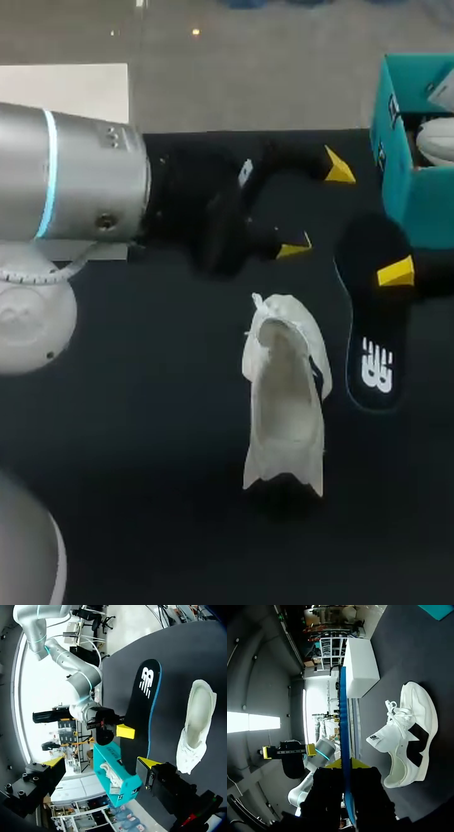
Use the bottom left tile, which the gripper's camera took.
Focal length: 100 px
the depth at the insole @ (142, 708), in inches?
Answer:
Approx. 7.1 in.
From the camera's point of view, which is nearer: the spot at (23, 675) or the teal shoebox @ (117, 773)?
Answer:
The teal shoebox @ (117, 773).
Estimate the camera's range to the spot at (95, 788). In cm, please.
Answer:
Approx. 249.2 cm.
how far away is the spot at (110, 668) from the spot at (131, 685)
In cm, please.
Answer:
Approx. 30.5 cm.
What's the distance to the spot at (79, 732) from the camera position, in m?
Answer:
Approx. 3.215 m.
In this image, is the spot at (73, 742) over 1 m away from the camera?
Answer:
Yes.
